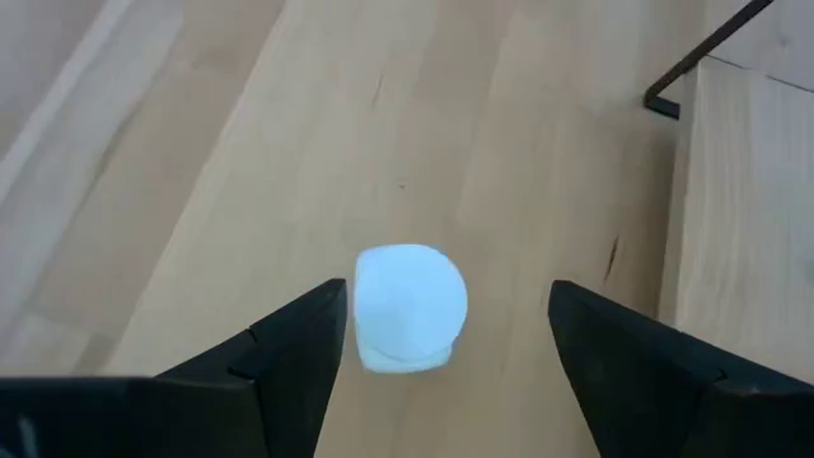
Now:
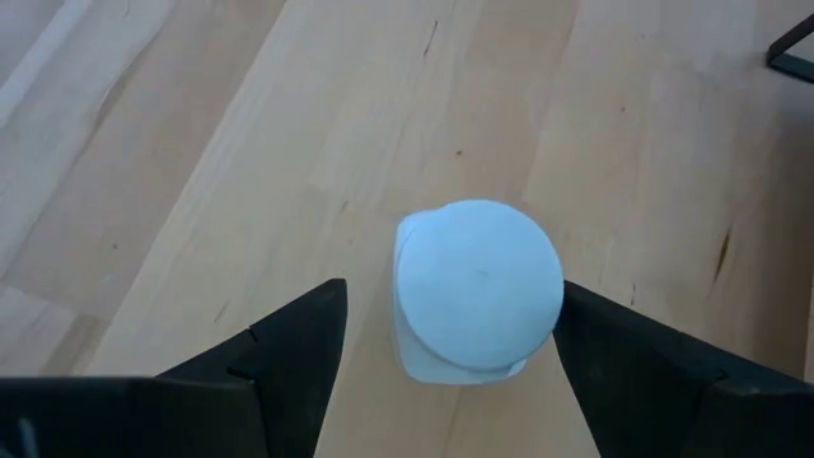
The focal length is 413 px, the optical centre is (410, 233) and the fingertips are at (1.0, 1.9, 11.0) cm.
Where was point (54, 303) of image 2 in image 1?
[69, 327]
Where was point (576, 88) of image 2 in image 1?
[496, 129]
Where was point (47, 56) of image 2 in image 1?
[51, 116]
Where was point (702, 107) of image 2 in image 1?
[595, 142]
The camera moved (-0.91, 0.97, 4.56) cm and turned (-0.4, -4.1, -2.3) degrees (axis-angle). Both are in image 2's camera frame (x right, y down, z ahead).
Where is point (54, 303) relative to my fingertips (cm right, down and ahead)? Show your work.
Match in image 1: (69, 327)
Lens distortion: small
With the camera's turn undone = (69, 327) rotated by (0.4, 4.1, 2.3) degrees = (113, 307)
Shift in x = 113 - 54 = 59 px
Pixels from centre = 113 - 410 = -297 px
Depth = (focal length * move right - pixels from centre * move ahead) / shift = (413 * (-0.91) - (-297) * 4.56) / 59 = (-375.83 - (-1354.32)) / 59 = 978.49 / 59 = 16.6 cm
Right of the camera ~ -14.6 cm
Down from the camera ~ 2.9 cm
Offset = (right, down, depth) - fingertips = (-14.6, 2.9, 16.6) - (1.0, 1.9, 11.0) = (-15.6, 1.0, 5.6) cm
Between the fingers? no
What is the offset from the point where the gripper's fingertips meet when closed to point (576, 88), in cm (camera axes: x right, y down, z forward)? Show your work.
Match in image 1: (496, 129)
Lens distortion: small
With the camera's turn undone = (496, 129) rotated by (0.4, 4.1, 2.3) degrees = (532, 128)
Shift in x = 532 - 576 = -44 px
Pixels from centre = 532 - 410 = 122 px
Depth = (focal length * move right - pixels from centre * move ahead) / shift = (413 * (-0.91) - 122 * 4.56) / (-44) = (-375.83 - 556.32) / (-44) = -932.15 / (-44) = 21.2 cm
Right of the camera = (x - centre x) * depth / focal length = (576 - 410) * 21.2 / 413 = 8.5 cm
Down from the camera = (y - centre y) * depth / focal length = (88 - 233) * 21.2 / 413 = -7.4 cm
Offset = (right, down, depth) - fingertips = (8.5, -7.4, 21.2) - (1.0, 1.9, 11.0) = (7.5, -9.3, 10.2) cm
Between the fingers? no
